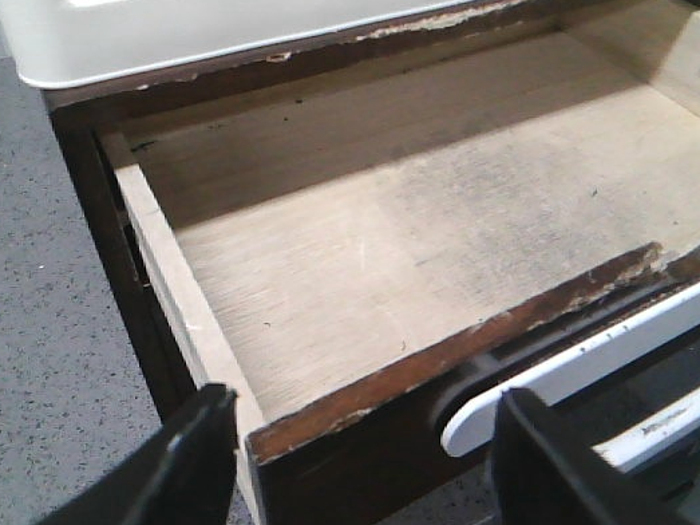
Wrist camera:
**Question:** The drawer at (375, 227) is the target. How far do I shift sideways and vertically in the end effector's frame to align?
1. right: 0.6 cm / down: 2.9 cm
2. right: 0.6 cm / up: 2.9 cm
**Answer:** 1

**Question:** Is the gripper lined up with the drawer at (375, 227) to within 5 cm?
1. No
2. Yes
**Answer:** 2

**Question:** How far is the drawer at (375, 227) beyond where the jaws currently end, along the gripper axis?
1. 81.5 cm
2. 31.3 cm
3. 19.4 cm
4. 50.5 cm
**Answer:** 3

